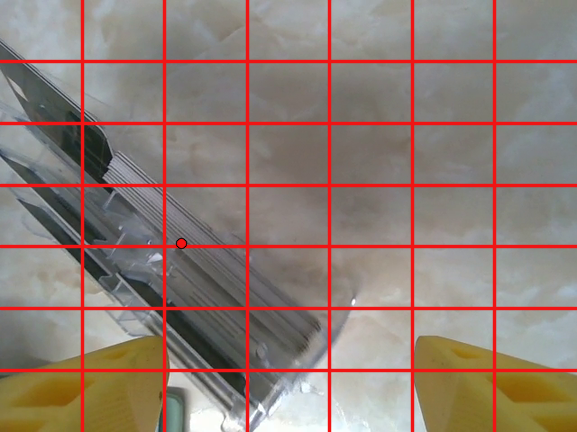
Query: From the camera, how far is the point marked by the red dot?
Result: Maybe 11 centimetres.
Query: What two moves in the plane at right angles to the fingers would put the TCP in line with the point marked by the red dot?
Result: The move is 3 centimetres to the left and 2 centimetres up.
